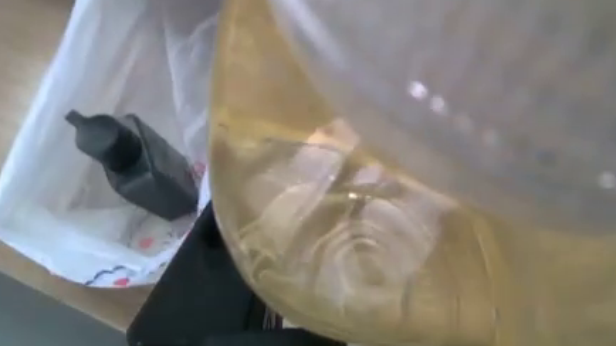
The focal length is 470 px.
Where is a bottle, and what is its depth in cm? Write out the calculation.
Pixel: (146, 169)
Edge pixels: (111, 185), (156, 134)
Span in the image = sqrt((156 - 111)**2 + (185 - 134)**2) = 68 px
True span ~ 5.1 cm
Distance = focal length * true span / span in the image = 470 * 5.1 / 68 = 35.2 cm
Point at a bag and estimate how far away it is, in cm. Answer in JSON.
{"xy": [131, 63], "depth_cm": 44.8}
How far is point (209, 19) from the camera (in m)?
0.512
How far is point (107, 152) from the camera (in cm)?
32.9
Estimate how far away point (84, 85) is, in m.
0.388
